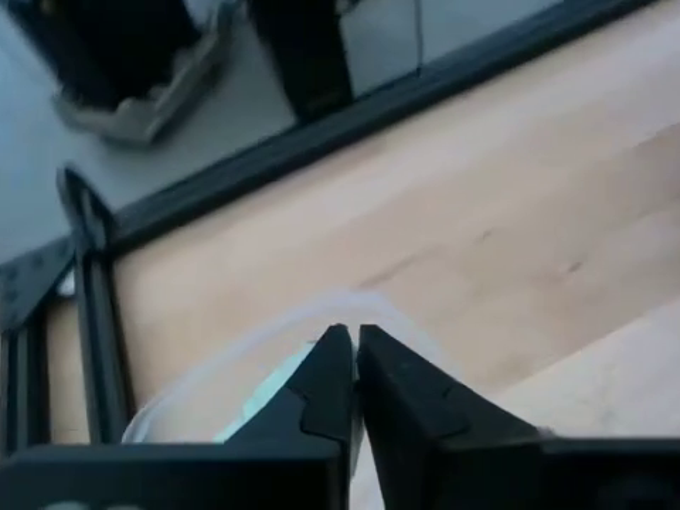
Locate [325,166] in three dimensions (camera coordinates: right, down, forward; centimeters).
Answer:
(-1.2, -6.9, 35.8)

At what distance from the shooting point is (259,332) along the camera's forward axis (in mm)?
281

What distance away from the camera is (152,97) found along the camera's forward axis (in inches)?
70.33

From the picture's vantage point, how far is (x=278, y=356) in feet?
0.89

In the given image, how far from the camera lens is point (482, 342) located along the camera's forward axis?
0.847ft

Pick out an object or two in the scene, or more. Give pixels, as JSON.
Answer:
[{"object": "pale green packet", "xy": [269, 390]}]

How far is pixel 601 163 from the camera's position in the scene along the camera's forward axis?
32.0 centimetres

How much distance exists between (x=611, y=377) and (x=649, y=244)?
0.296 ft

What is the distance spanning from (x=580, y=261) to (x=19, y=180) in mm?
2119

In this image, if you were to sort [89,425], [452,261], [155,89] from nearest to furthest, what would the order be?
[89,425]
[452,261]
[155,89]

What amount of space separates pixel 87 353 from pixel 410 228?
0.22m

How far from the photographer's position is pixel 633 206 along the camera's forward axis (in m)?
0.30

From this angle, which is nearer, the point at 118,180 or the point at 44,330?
the point at 44,330

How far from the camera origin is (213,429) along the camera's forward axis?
24.8 centimetres

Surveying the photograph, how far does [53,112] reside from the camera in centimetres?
203.6

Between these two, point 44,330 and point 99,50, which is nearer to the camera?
point 44,330

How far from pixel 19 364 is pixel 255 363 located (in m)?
0.15

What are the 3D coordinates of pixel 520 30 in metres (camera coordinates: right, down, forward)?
(0.153, -0.191, 0.402)
